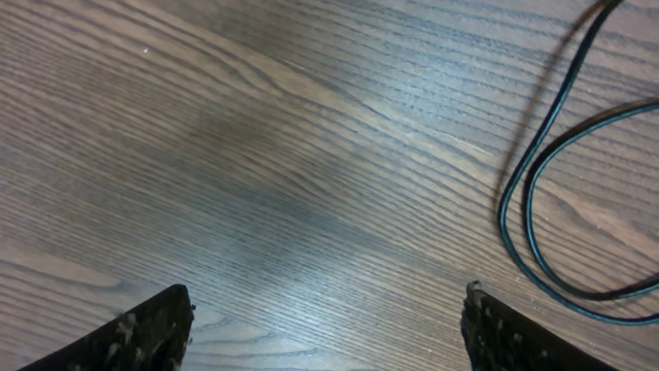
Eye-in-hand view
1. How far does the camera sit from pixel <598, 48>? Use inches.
7.1 inches
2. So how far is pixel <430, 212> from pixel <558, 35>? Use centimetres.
11.8 centimetres
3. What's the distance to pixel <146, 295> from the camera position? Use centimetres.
21.3 centimetres
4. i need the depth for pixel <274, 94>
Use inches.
7.2 inches
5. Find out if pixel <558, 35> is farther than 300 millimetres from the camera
no
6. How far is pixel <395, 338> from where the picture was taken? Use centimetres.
22.6 centimetres
